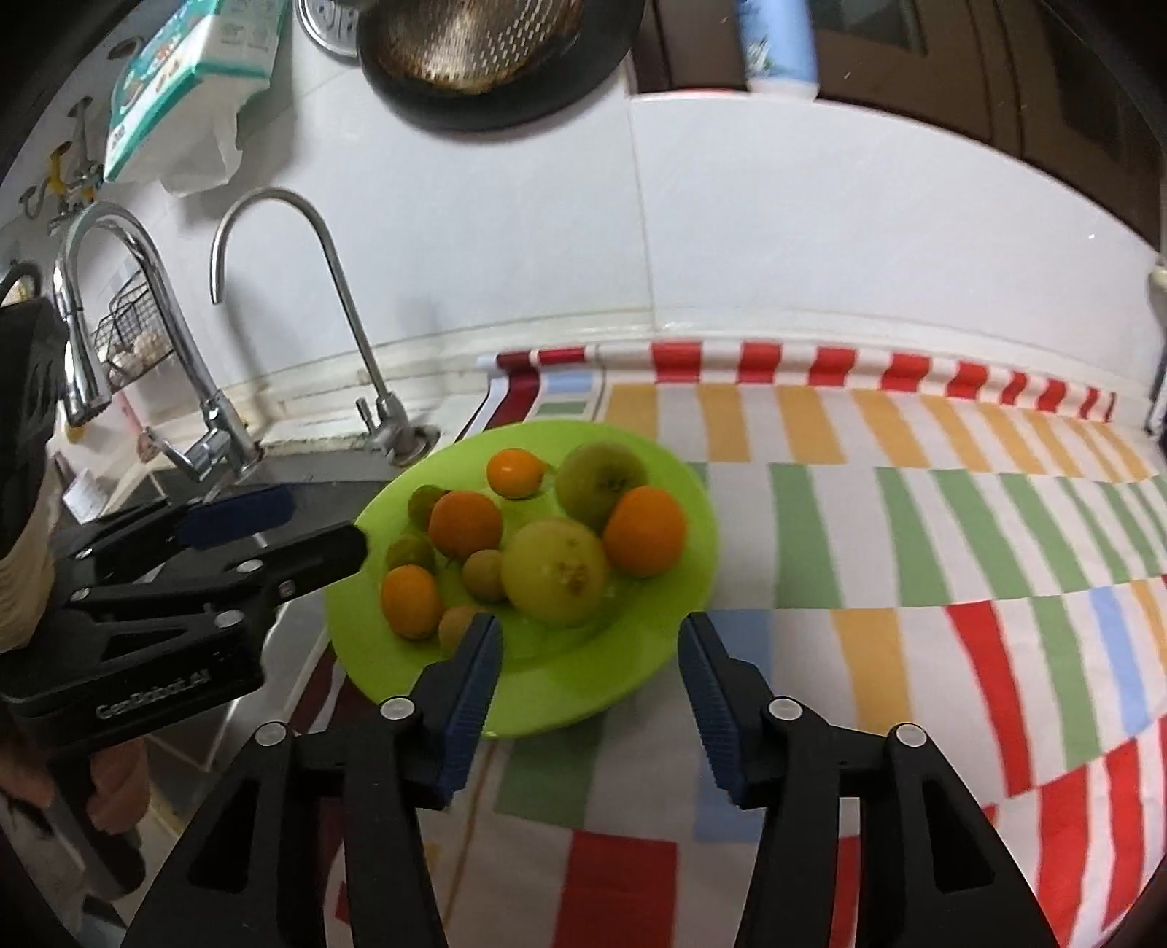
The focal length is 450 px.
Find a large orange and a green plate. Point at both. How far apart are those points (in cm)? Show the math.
Large orange: at (646, 528), depth ≈ 19.6 cm
Green plate: at (561, 676), depth ≈ 18.1 cm
Offset across the image ≈ 7.3 cm
Depth offset = 19.6 - 18.1 = 1.5 cm
Straight-line distance = √(offset across the image² + depth offset²) = √(7.3² + 1.5²) = 7.5 cm
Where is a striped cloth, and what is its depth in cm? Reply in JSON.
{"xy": [946, 538], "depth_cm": 21.0}
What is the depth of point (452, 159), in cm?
28.1
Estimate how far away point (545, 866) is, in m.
0.128
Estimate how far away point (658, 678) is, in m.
0.187
